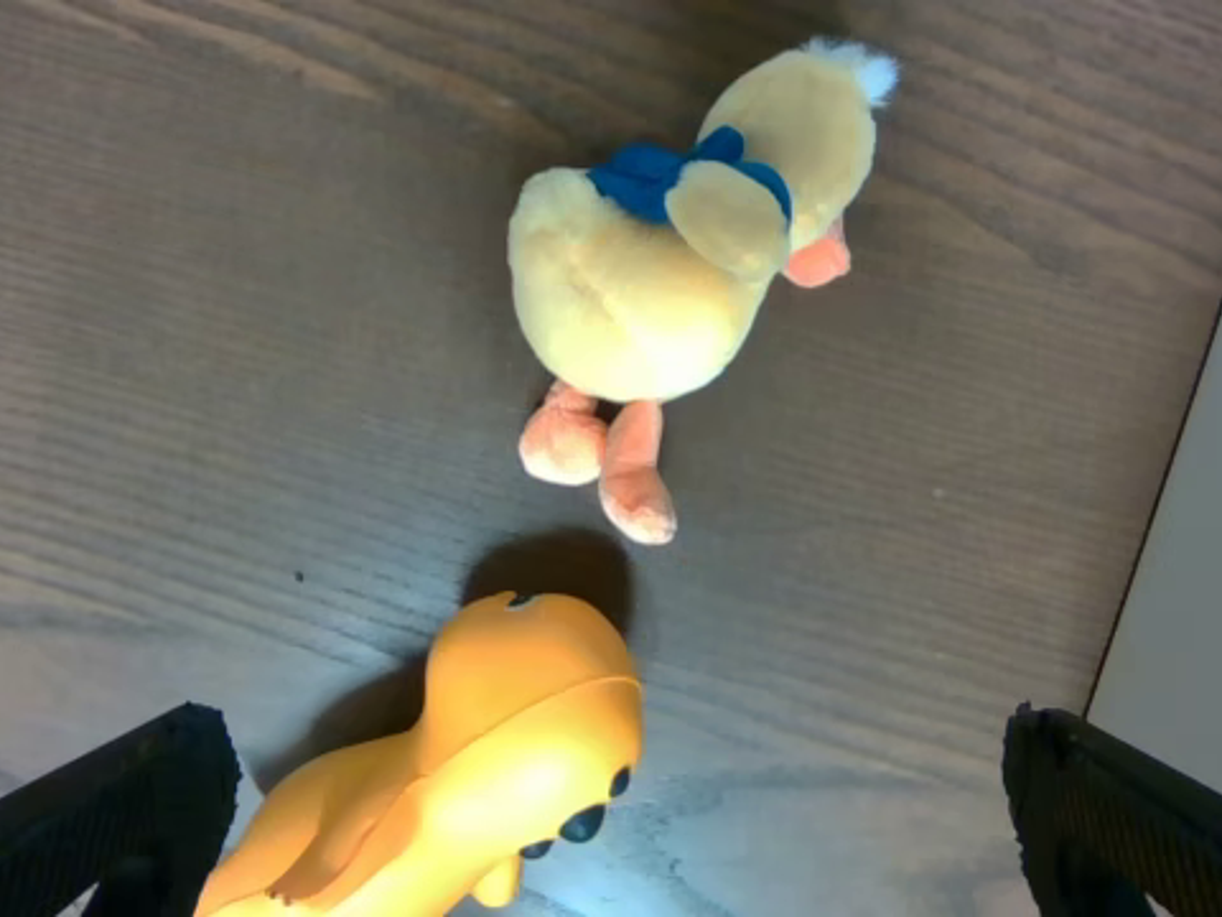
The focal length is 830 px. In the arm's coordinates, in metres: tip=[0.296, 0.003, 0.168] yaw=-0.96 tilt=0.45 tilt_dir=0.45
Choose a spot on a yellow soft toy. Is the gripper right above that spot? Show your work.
Yellow soft toy: at (660, 233)
Spot straight below the gripper: (567, 554)
Error right in the picture ≈ 0.020 m
Error up in the picture ≈ 0.088 m
Picture right, in the arm's axes = (cos(yaw), sin(yaw)) = (cos(-0.96), sin(-0.96)) = (0.574, -0.819)
Picture up, in the arm's axes = (-sin(yaw), cos(yaw)) = (0.819, 0.574)
Move = error right × picture right + error up × picture up = 0.020 × (0.574, -0.819) + 0.088 × (0.819, 0.574) = (0.084, 0.034) m
New position = tip + move = (0.296, 0.003) + (0.084, 0.034) = (0.380, 0.037) m
Distance to move = √(0.084² + 0.034²) = 0.091 m
Lined up (within 0.02 m)? 0.091 ≥ 0.02, so no
